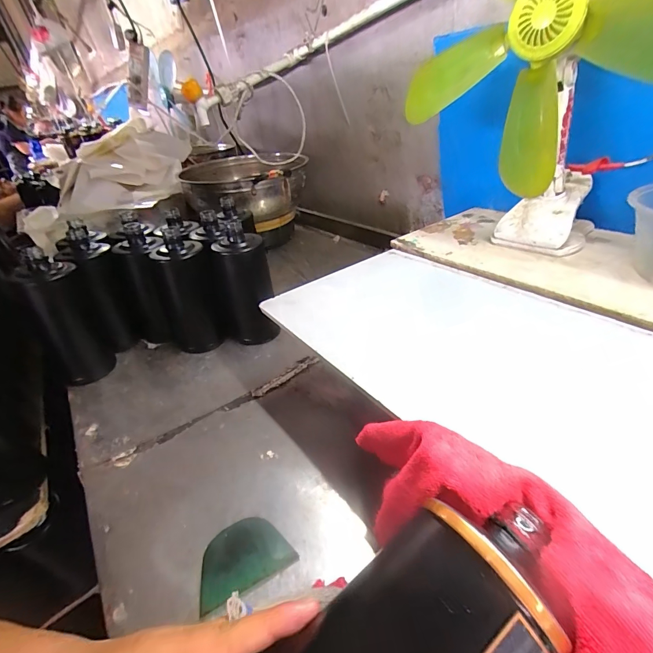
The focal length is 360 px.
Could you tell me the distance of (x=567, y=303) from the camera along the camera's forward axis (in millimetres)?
383

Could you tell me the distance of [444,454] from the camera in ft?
0.71

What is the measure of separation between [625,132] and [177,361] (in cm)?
71.7

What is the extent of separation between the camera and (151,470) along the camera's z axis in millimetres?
403

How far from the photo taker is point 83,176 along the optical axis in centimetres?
100.1

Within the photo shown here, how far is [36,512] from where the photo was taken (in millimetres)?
475

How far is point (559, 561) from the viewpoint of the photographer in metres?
0.17

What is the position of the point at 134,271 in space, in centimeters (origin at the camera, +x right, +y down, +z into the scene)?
(-30.0, -8.6, 55.7)

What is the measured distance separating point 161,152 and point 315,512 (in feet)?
3.73

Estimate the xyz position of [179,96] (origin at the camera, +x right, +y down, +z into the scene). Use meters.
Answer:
(-0.595, -0.931, 1.450)

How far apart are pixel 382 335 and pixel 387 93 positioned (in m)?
0.54

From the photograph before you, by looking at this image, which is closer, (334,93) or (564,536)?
(564,536)

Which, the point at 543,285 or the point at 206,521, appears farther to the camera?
the point at 543,285

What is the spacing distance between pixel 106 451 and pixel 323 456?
0.27 metres

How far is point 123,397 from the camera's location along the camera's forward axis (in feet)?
1.68

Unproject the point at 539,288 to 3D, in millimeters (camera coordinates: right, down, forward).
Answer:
(242, -43, 407)

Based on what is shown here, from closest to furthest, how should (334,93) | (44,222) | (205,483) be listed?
1. (205,483)
2. (334,93)
3. (44,222)

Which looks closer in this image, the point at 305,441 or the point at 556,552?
the point at 556,552

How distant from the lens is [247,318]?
0.60 metres

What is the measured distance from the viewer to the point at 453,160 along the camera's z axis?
2.122 feet

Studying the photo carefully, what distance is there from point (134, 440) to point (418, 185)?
2.266 ft

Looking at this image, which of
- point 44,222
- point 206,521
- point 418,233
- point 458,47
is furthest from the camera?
point 44,222

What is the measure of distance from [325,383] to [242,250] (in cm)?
22.8
